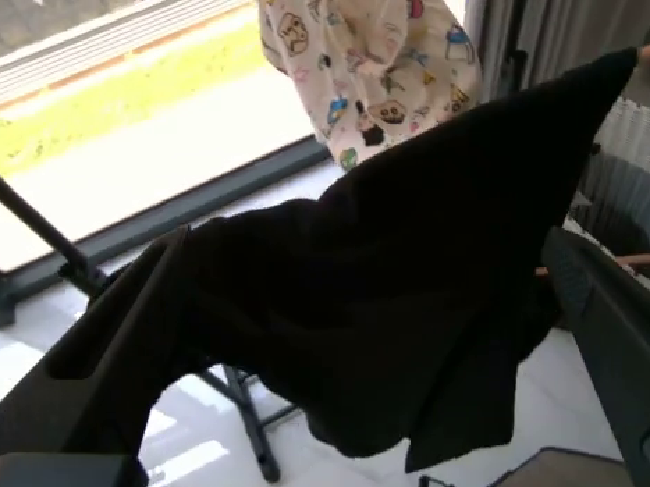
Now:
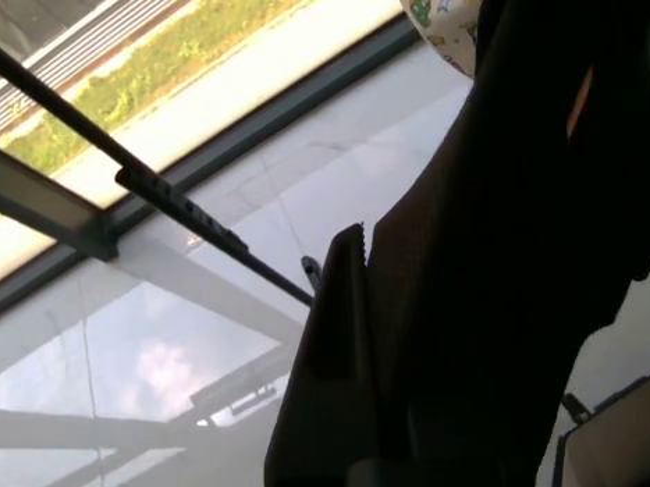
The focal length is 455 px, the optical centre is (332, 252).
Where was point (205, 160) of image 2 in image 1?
[126, 235]
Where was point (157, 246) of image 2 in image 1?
[61, 317]
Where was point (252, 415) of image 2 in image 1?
out of view
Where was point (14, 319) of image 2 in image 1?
out of view
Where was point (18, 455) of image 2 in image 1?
out of view
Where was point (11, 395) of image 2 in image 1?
out of view
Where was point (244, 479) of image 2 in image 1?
out of view
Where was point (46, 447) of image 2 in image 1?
out of view
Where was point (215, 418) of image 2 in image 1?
out of view
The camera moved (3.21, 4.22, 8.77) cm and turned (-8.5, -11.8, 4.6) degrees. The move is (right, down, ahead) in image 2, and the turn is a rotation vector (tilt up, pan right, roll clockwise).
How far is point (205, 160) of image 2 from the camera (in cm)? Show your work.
In image 1: (126, 235)
Lens distortion: small
Without the rotation = (126, 235) rotated by (8.5, 11.8, -4.6) degrees = (225, 182)
Parallax in y = 182 - 160 = 22 px
Pixels from centre = 182 - 252 = -70 px
Depth = (focal length * move down - pixels from centre * move ahead) / parallax = (455 * 4.22 - (-70) * 8.77) / 22 = (1920.1 - (-613.9)) / 22 = 2534 / 22 = 115.2 cm
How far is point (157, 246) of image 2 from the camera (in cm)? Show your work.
In image 1: (61, 317)
Lens distortion: small
Without the rotation = (61, 317) rotated by (8.5, 11.8, -4.6) degrees = (181, 262)
Parallax in x = 181 - 157 = 24 px
Pixels from centre = 181 - 332 = -151 px
Depth = (focal length * move right - pixels from centre * move ahead) / parallax = (455 * 3.21 - (-151) * 8.77) / 24 = (1460.55 - (-1324.27)) / 24 = 2784.82 / 24 = 116.0 cm
